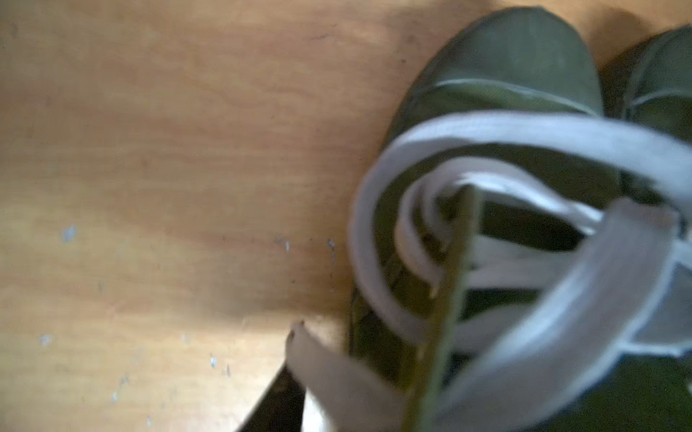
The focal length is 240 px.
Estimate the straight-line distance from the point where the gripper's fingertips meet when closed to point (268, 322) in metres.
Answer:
0.04

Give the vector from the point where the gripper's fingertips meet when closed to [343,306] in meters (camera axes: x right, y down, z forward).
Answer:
(-0.004, -0.009, 0.026)

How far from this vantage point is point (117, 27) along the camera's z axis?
10.3 cm

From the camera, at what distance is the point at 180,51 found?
0.352 feet

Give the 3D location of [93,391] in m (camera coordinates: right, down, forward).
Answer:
(-0.110, 0.069, 0.102)

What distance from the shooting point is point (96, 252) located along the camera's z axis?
0.334ft

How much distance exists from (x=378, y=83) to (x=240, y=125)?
0.07 m

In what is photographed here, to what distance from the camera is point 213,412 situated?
0.363ft

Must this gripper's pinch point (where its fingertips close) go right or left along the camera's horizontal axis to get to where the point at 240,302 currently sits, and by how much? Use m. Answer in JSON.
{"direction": "left", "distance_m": 0.052}

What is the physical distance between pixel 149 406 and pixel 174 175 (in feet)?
0.32

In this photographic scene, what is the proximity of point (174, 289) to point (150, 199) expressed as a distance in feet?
0.13

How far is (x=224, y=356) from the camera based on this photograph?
0.364 feet

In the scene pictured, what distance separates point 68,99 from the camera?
3.94 inches

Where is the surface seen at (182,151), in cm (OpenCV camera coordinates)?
(-7.6, -2.8, 10.8)

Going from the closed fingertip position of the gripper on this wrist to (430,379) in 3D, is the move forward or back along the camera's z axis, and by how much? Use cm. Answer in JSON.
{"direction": "back", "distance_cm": 3.8}

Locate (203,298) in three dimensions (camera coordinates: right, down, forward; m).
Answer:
(-0.067, 0.034, 0.109)

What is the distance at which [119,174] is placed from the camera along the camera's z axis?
0.10 m

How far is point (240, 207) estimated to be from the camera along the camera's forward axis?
0.367 feet

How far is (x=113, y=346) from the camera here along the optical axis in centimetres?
10.3

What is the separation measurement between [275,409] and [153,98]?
125 millimetres

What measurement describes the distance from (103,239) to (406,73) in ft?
0.51

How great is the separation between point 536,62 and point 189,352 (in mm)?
198
